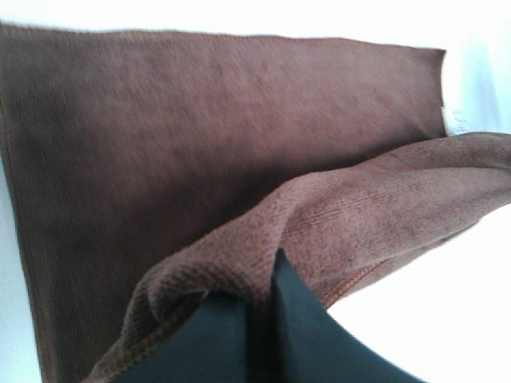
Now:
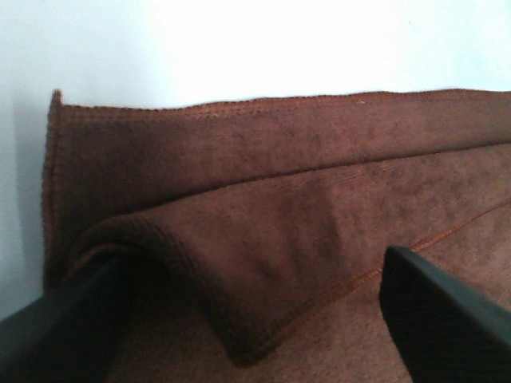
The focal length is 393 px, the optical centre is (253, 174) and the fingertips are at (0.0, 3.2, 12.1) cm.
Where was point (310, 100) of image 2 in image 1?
[213, 37]
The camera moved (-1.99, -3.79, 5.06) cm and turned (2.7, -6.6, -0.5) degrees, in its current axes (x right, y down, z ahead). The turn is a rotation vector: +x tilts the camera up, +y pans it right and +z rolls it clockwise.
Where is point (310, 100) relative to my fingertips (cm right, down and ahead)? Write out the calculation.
In image 1: (213, 37)
Lens distortion: small
Corrected for the turn = (213, 37) rotated by (-2.7, 6.6, 0.5) degrees = (260, 58)
Shift in x = 260 − 310 = -50 px
Pixels from centre = 260 − 253 = 7 px
Depth = (focal length × move right − pixels from centre × move ahead) ÷ shift = (393 × (-1.99) − 7 × 5.06) ÷ (-50) = (-782.07 − 35.42) ÷ (-50) = -817.49 ÷ (-50) = 16.3 cm
Right of the camera = (x − centre x) × depth ÷ focal length = (310 − 253) × 16.3 ÷ 393 = 2.4 cm
Down from the camera = (y − centre y) × depth ÷ focal length = (100 − 174) × 16.3 ÷ 393 = -3.1 cm
From the fingertips = (right, down, depth) − fingertips = (2.4, -3.1, 16.3) − (0.0, 3.2, 12.1) = (2.4, -6.3, 4.2) cm
Would closing now pinch that exact spot? no
